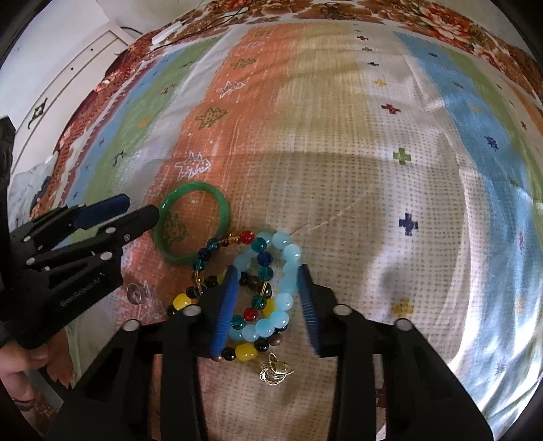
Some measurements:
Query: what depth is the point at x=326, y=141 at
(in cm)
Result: 15.9 cm or so.
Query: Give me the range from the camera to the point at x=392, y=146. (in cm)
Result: Roughly 14.3 cm from the viewpoint.
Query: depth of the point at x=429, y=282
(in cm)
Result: Somewhere near 10.3 cm.
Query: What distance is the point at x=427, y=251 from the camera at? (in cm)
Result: It's 11.1 cm away.
